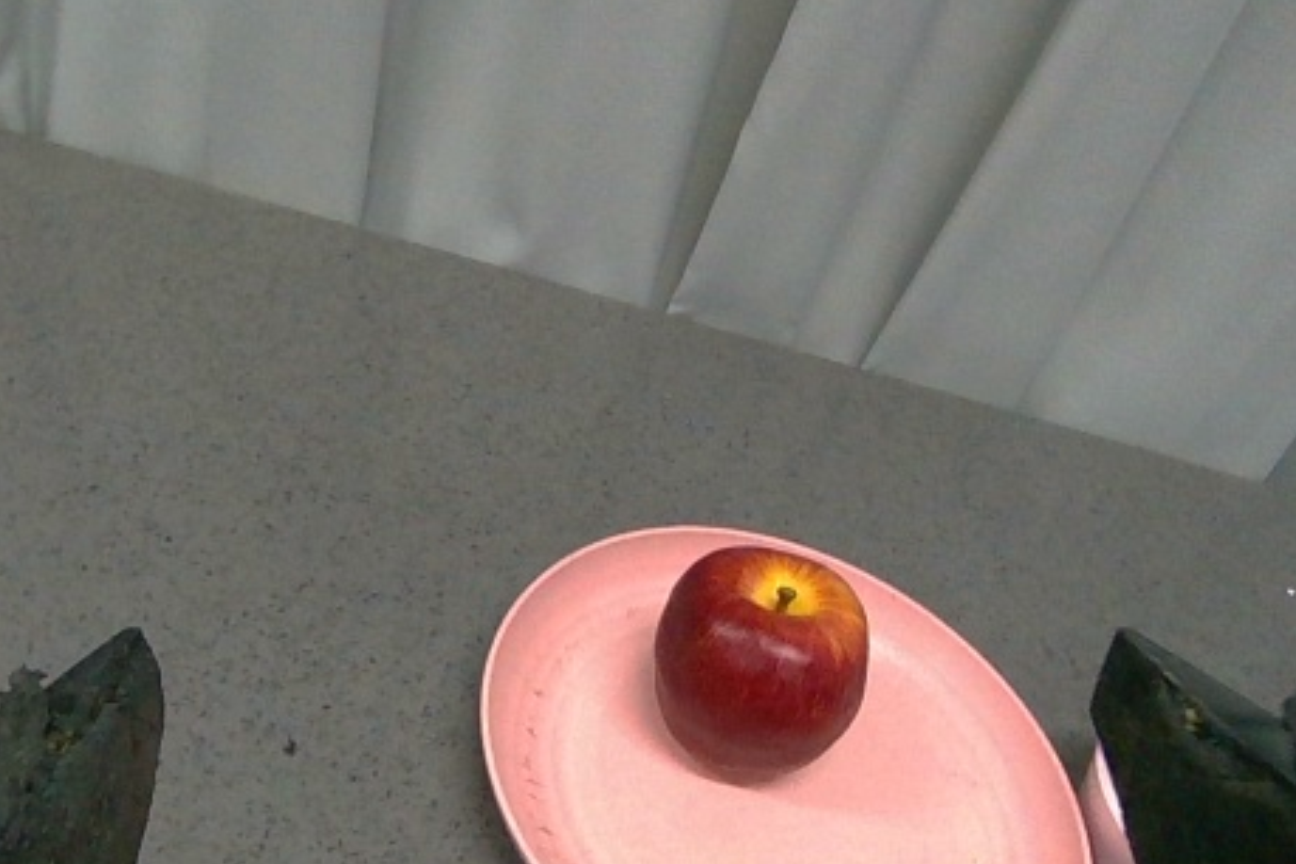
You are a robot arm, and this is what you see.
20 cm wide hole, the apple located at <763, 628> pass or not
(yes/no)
Yes
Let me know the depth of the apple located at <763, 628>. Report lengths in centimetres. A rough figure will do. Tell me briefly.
The apple located at <763, 628> appears at a camera distance of 38 cm.
